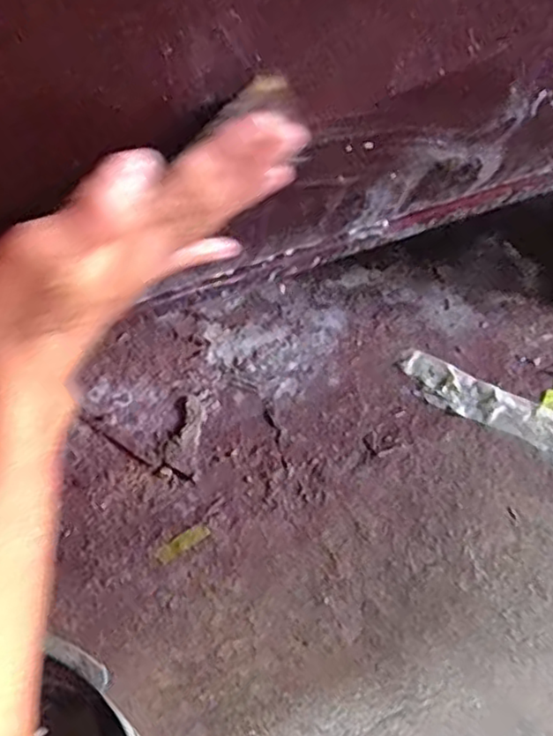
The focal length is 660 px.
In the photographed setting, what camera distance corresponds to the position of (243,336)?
0.845 metres

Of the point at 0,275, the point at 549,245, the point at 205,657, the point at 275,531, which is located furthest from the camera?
the point at 549,245

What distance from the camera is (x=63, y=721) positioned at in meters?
0.498

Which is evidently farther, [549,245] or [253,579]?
[549,245]

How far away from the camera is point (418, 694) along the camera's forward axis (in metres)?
0.613

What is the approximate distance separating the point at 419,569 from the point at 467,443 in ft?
0.521

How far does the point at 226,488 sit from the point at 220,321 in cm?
22.8

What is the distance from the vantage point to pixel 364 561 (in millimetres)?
692

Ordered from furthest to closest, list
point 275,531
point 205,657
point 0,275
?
point 275,531 > point 205,657 > point 0,275

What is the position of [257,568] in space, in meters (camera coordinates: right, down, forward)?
(-0.021, 0.217, 0.699)

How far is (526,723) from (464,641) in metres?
0.086

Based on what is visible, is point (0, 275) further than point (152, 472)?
No

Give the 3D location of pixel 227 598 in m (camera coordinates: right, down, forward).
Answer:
(-0.051, 0.244, 0.684)

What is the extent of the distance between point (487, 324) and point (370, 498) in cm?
27.2

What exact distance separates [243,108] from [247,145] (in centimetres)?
2.0

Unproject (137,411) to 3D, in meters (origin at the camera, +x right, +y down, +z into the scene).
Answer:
(-0.171, 0.053, 0.806)

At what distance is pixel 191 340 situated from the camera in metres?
0.847

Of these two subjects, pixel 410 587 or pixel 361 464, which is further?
pixel 361 464

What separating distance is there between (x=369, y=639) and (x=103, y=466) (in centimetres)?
35.7

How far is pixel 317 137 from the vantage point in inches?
14.17

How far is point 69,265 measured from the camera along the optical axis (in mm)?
307

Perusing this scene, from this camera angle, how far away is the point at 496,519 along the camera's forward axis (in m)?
0.697

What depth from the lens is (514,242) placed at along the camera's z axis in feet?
2.800
